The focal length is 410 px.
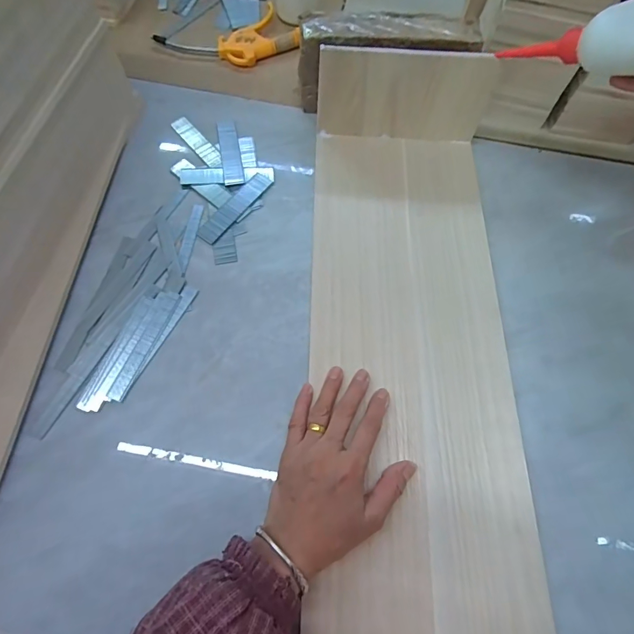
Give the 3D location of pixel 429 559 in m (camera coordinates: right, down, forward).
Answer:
(0.091, 0.197, 0.330)

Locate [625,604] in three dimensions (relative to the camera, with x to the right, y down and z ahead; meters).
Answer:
(0.246, 0.229, 0.326)

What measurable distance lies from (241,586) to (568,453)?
0.304m

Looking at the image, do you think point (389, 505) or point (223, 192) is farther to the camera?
point (223, 192)

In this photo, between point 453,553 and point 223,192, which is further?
point 223,192

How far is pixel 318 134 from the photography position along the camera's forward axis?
1.665ft

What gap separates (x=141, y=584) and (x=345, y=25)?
57.4 cm

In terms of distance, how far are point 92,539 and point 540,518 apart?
14.68 inches

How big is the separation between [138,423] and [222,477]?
0.301 feet

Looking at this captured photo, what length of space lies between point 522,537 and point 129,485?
33.3 cm

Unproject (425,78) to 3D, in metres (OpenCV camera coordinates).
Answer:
(0.118, -0.261, 0.446)

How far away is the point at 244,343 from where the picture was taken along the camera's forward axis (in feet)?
1.338

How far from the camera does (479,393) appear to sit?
15.25 inches

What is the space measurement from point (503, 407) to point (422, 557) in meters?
0.151

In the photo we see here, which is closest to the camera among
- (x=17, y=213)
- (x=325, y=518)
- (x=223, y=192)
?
(x=325, y=518)

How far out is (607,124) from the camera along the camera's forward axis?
0.510 meters

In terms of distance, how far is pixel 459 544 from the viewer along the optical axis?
336 millimetres

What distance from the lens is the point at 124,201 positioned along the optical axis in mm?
467

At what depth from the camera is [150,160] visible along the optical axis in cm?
48.8

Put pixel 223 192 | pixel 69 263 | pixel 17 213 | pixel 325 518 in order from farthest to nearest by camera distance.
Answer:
1. pixel 223 192
2. pixel 69 263
3. pixel 17 213
4. pixel 325 518

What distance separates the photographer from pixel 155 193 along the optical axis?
47.5cm

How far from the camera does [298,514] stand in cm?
31.1

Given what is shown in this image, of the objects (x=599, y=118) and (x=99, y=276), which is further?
(x=599, y=118)
